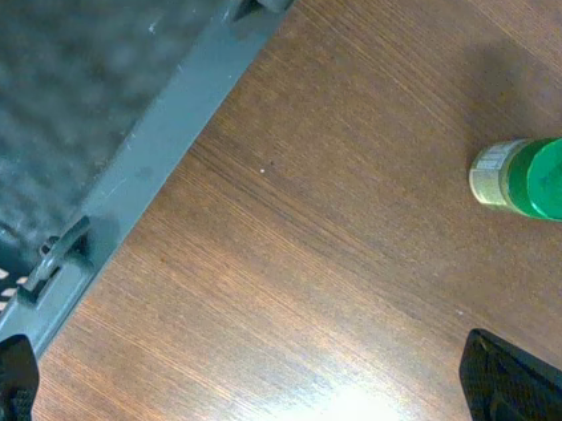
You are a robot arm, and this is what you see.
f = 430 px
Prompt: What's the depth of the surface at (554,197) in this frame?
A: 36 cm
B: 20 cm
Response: A: 36 cm

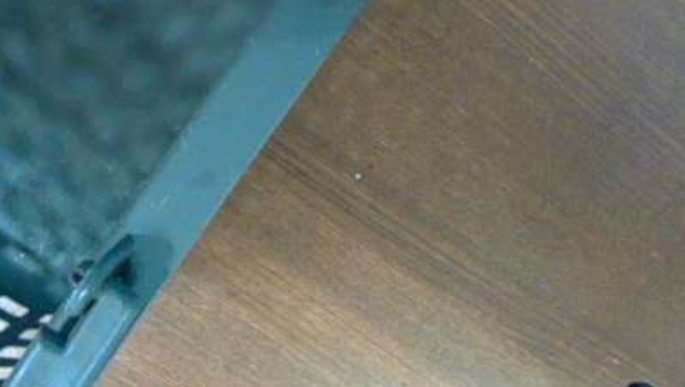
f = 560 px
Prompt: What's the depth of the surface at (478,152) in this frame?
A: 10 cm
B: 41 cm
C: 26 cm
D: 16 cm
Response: B: 41 cm

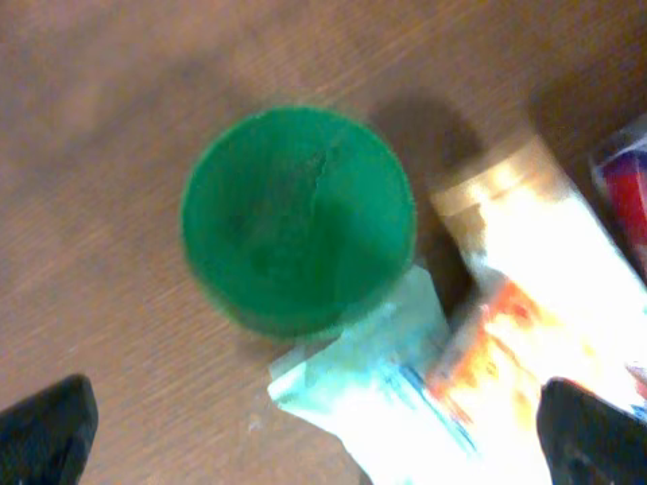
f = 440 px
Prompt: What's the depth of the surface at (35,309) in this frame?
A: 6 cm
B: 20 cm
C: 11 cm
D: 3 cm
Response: B: 20 cm

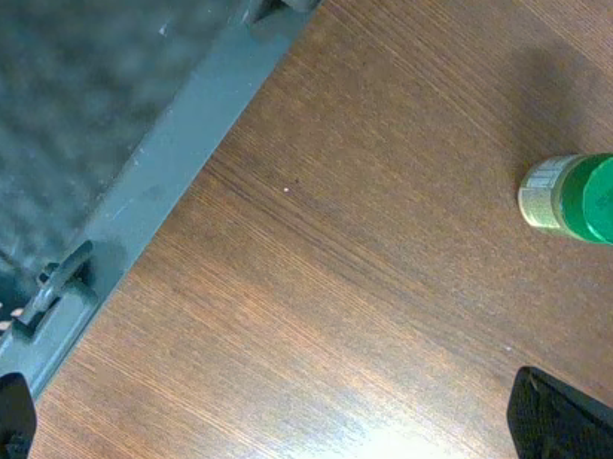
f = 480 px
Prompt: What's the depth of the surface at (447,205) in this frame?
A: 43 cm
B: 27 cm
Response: A: 43 cm

